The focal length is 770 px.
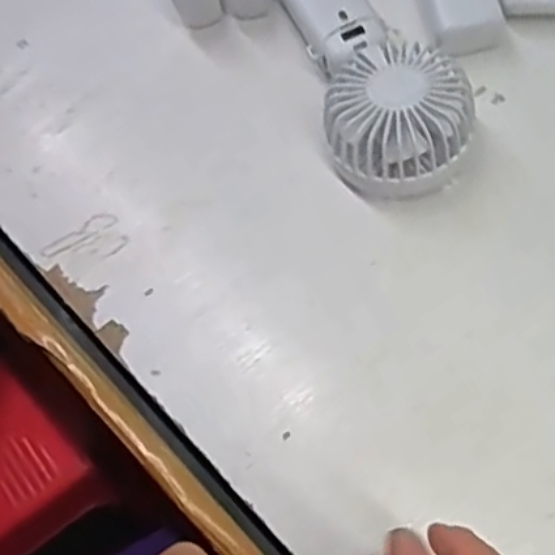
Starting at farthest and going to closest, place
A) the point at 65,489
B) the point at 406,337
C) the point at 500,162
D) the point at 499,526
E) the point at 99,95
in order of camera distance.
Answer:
the point at 65,489 > the point at 99,95 > the point at 500,162 > the point at 406,337 > the point at 499,526

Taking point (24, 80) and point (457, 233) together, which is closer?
point (457, 233)

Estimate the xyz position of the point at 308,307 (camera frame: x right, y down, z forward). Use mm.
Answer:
(19, 18, 451)

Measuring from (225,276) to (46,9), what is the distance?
0.250m

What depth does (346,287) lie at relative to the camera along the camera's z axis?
0.452m

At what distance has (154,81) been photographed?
1.787 ft

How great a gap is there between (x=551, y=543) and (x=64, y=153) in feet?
1.236

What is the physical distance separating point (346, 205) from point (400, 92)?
0.232 ft

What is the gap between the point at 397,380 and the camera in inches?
16.48

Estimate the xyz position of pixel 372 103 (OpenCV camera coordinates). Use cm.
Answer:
(5.4, -9.5, 44.9)

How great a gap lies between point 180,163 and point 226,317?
4.61 inches

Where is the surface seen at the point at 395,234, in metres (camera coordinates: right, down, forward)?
(0.070, -0.025, 0.463)

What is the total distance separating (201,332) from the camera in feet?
1.485

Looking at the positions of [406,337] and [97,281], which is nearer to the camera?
[406,337]

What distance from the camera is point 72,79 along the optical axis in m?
0.556

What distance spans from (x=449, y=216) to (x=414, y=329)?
7.7cm

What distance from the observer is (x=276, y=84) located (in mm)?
528

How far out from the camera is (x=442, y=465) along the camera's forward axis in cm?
39.1

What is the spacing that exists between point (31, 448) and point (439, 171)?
20.02 inches

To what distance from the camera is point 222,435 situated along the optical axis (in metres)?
0.422

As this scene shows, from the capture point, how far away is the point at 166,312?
463 millimetres

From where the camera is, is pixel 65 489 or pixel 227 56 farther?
pixel 65 489

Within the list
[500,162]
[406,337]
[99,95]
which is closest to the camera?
[406,337]
